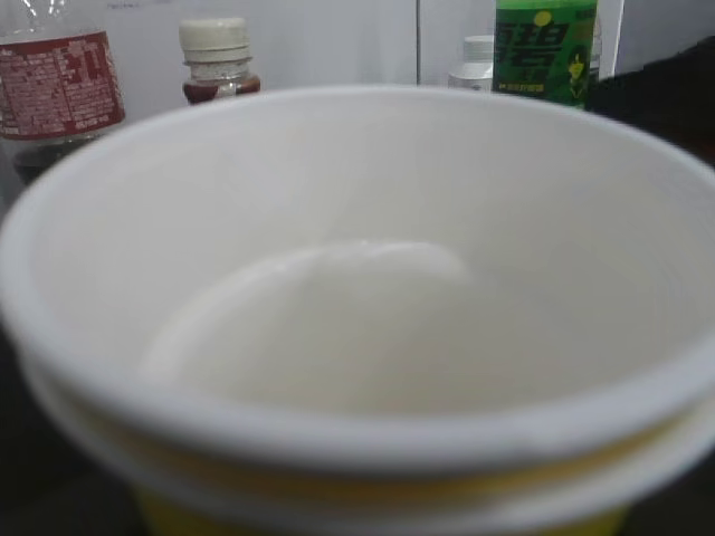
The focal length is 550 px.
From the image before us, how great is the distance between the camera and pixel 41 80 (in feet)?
0.884

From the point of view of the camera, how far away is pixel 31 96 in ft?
0.887

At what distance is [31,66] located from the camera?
266mm

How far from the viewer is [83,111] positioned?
0.282 meters

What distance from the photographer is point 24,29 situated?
0.882 feet

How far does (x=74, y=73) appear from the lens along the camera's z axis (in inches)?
10.84
